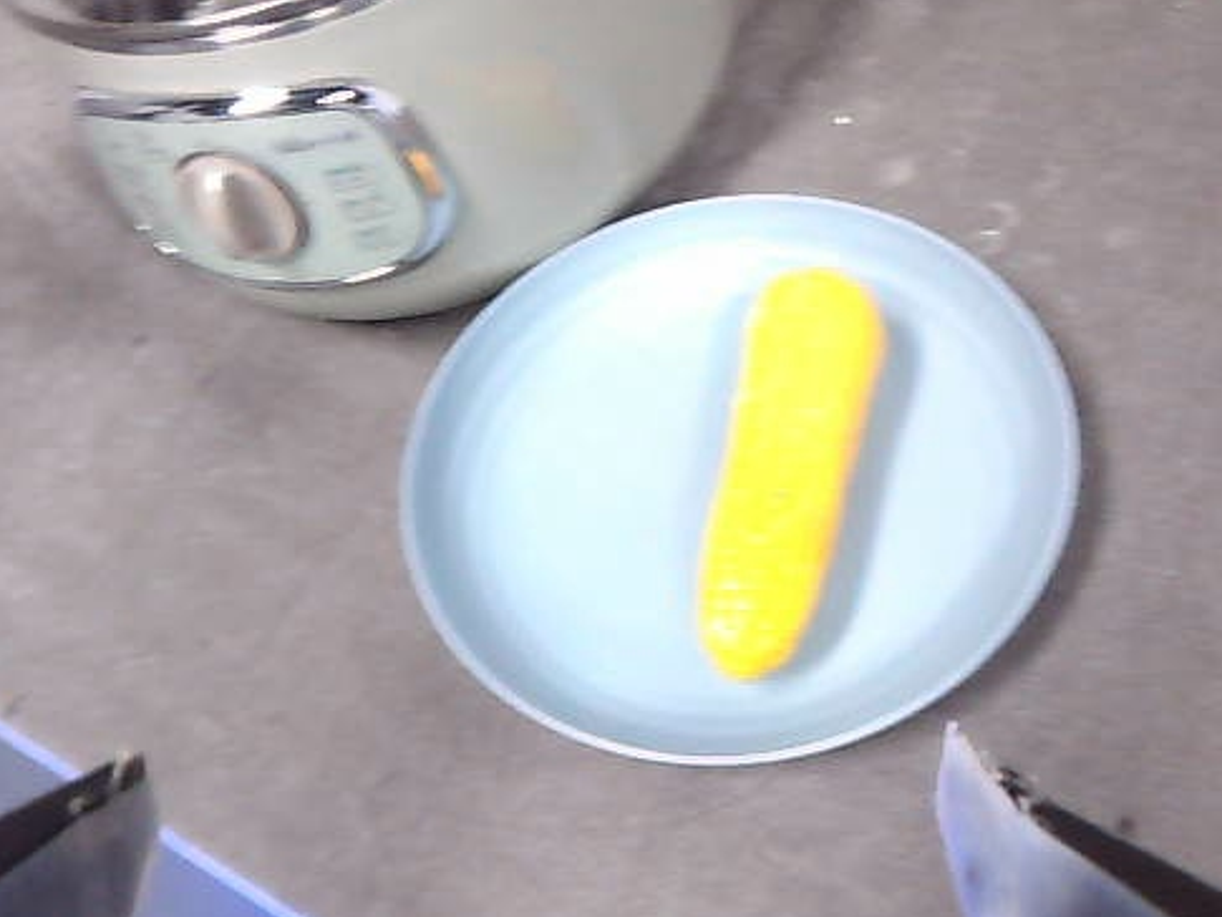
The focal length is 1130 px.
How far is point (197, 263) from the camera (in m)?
0.390
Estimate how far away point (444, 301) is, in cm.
40.2
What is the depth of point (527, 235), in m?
0.383
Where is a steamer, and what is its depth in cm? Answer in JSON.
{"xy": [364, 117], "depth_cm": 32.5}
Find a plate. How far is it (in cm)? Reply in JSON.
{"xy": [537, 495], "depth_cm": 37.4}
